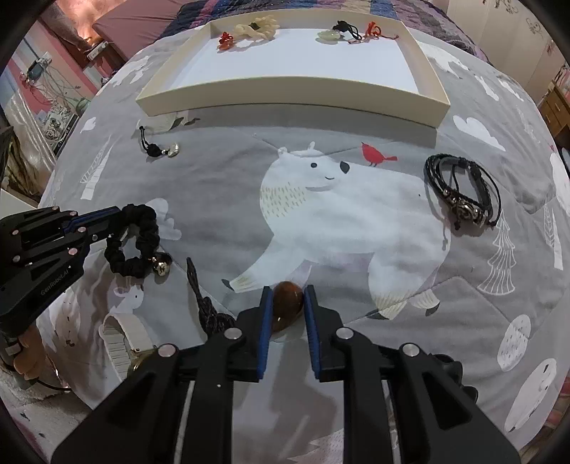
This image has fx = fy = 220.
Query: Which is closer to the camera if you compare the spot at pixel column 452, row 324 and the spot at pixel column 378, row 59?
Result: the spot at pixel column 452, row 324
Query: Q: distance between the spot at pixel column 160, row 142 and the spot at pixel column 378, row 59 in m?
Result: about 0.278 m
Query: Can you tell how far the spot at pixel column 341, row 263 is from the camera in m?
Result: about 0.137 m
Query: Is the spot at pixel column 233, row 329 or the spot at pixel column 431, row 219 the nearer one?
Result: the spot at pixel column 233, row 329
Query: Please report how much more distance separates the camera from the spot at pixel column 160, row 142 than from the spot at pixel column 403, row 125. Answer in m.
Result: about 0.030 m
